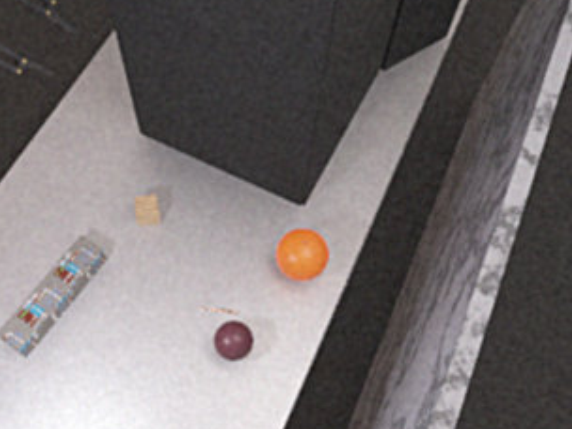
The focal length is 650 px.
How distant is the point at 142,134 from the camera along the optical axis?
1098 millimetres

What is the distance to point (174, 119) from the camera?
1006 millimetres

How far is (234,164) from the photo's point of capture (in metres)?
1.037

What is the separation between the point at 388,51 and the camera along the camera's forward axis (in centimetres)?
114.2

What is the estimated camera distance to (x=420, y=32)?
3.796 feet

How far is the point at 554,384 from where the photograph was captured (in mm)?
1615

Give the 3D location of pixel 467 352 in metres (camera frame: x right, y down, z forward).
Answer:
(0.168, 0.129, 0.627)

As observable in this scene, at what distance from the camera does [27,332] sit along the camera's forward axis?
0.887 m

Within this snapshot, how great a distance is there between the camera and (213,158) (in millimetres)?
1053

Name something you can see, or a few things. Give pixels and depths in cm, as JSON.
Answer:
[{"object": "box", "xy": [53, 296], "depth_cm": 91.4}, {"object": "ball", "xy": [234, 341], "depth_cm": 88.3}]

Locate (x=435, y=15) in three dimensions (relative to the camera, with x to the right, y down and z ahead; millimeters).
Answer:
(253, -341, 1142)
